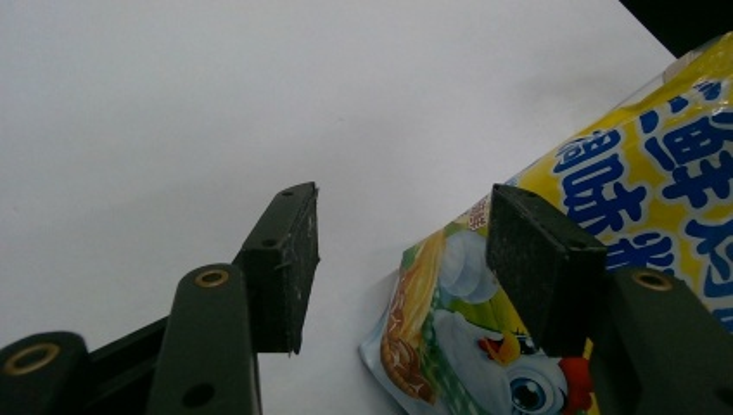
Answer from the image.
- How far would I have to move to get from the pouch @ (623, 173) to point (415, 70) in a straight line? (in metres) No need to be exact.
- 0.22 metres
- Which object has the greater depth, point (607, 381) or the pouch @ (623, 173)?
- the pouch @ (623, 173)
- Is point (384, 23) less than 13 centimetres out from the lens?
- no
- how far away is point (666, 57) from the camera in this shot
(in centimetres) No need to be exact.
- 48 centimetres
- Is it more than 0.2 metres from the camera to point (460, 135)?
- yes
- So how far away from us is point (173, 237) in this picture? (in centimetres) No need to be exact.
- 17 centimetres
